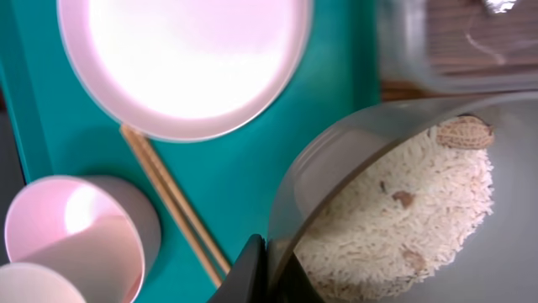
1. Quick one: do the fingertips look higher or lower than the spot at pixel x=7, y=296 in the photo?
Higher.
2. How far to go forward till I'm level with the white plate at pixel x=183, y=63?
6.0 inches.
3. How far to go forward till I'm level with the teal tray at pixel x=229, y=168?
5.2 inches.
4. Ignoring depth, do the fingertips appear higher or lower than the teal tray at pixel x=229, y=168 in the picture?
Lower.
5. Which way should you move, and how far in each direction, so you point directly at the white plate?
Left: 2.6 inches, up: 1.7 inches.
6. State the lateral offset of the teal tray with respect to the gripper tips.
Left: 1.3 inches.
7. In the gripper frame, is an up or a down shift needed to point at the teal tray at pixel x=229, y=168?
Down.
